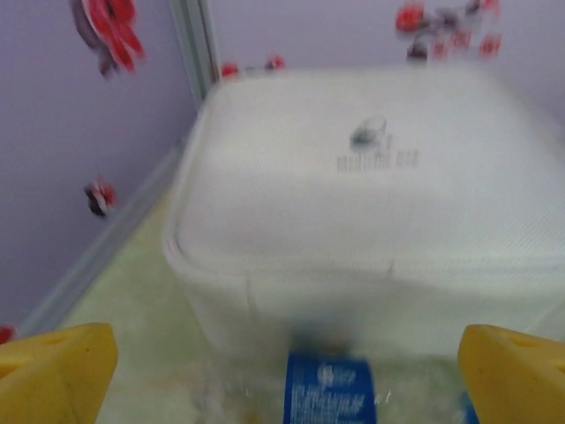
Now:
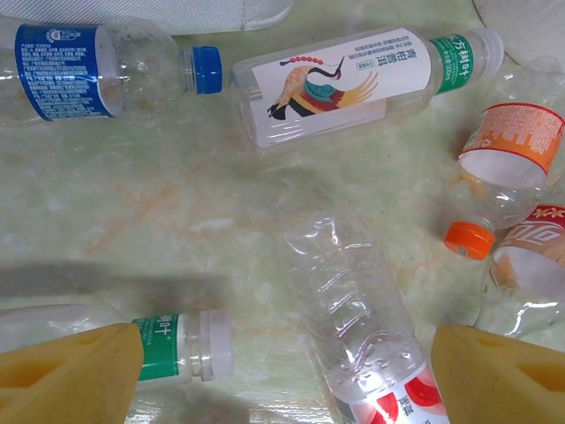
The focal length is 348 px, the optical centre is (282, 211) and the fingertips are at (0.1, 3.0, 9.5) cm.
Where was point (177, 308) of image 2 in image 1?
out of view
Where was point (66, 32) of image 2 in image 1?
[339, 369]
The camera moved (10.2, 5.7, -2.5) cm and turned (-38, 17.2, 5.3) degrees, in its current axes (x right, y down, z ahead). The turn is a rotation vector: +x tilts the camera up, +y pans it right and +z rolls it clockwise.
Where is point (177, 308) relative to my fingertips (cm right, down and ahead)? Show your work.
Match in image 1: out of view, so can't triangulate
Estimated depth ≈ 24.2 cm
Right of the camera = (x − centre x) × depth ÷ focal length = (177 − 282) × 24.2 ÷ 348 = -7.3 cm
Down from the camera = (y − centre y) × depth ÷ focal length = (308 − 211) × 24.2 ÷ 348 = 6.7 cm
From the fingertips = (right, down, depth) − fingertips = (-7.3, 6.7, 24.2) − (0.1, 3.0, 9.5) = (-7.4, 3.7, 14.7) cm
Would the fingertips close on that exact spot? no
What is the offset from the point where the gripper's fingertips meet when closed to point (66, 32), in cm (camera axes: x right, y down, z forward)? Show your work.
Match in image 1: (339, 369)
Lens distortion: small
With the camera's turn undone = (339, 369) rotated by (38, -17.2, -5.3) degrees = (232, 125)
Shift in x = 232 − 66 = 166 px
Pixels from centre = 232 − 282 = -50 px
Depth = (focal length × move right − pixels from centre × move ahead) ÷ shift = (348 × 10.2 − (-50) × (-2.5)) ÷ 166 = (3549.6 − 125) ÷ 166 = 3424.6 ÷ 166 = 20.6 cm
Right of the camera ≈ -13.0 cm
Down from the camera ≈ -10.8 cm
From the fingertips = (right, down, depth) − fingertips = (-13.0, -10.8, 20.6) − (0.1, 3.0, 9.5) = (-13.1, -13.8, 11.1) cm
Would the fingertips close on that exact spot? no
